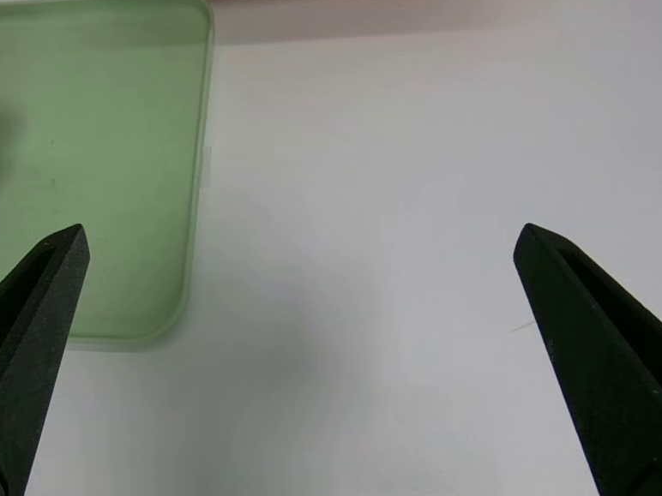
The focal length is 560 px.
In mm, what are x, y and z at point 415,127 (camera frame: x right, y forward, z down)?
(53, 377, -79)

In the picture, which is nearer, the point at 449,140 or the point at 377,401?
the point at 377,401

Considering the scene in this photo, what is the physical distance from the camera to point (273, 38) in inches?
16.02

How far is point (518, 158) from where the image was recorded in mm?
367

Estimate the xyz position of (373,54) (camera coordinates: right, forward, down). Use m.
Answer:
(0.028, 0.399, -0.135)

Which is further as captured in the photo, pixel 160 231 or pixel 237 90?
pixel 237 90

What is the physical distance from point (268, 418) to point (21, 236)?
20.8 centimetres

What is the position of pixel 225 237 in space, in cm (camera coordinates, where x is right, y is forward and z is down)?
(-6.8, 35.2, -0.7)

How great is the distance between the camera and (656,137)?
370 mm

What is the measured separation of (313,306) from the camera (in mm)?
336

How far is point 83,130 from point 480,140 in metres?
0.271

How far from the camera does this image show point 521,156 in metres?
0.368

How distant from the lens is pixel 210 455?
306mm

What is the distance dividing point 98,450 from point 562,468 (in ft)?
0.837

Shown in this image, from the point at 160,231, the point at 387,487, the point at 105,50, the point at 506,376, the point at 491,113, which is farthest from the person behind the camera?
the point at 105,50

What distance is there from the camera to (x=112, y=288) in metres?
0.340

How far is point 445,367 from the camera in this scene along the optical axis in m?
0.322

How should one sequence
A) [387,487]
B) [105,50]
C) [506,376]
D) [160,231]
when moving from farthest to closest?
[105,50], [160,231], [506,376], [387,487]

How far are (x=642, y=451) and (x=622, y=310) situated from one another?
0.022m

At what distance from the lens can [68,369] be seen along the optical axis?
0.324 meters

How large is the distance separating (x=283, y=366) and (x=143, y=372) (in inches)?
3.35

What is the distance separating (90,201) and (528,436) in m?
0.303

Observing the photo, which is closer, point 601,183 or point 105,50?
point 601,183
